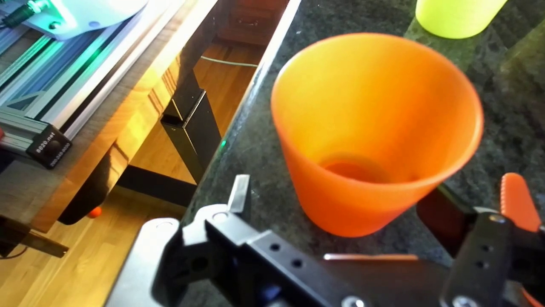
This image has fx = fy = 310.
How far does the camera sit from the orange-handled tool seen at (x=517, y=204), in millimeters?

177

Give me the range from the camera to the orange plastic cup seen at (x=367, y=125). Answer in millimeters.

171

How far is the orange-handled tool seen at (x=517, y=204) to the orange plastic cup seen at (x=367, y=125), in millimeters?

98

